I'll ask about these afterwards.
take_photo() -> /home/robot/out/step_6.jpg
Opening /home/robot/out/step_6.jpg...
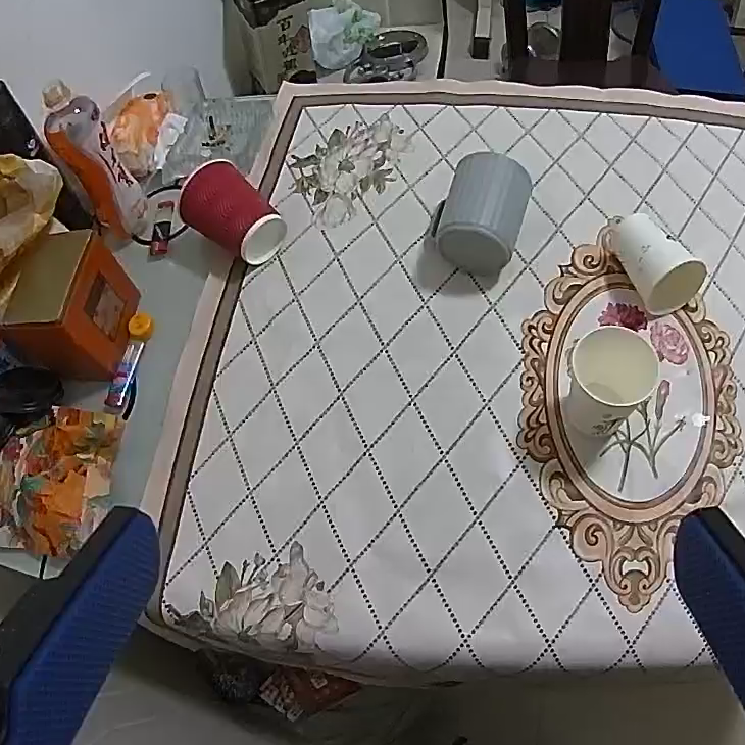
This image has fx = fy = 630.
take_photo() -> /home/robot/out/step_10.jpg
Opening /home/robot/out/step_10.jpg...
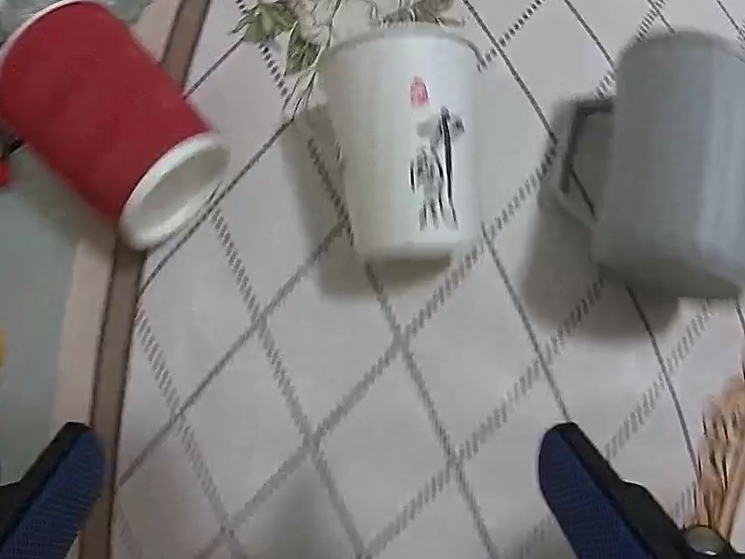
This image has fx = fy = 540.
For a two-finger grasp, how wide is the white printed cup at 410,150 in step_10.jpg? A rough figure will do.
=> Around 6 cm
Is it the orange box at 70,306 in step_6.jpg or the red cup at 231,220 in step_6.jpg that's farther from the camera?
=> The red cup
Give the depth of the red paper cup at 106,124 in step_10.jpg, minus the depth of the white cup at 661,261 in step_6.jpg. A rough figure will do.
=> -34 cm
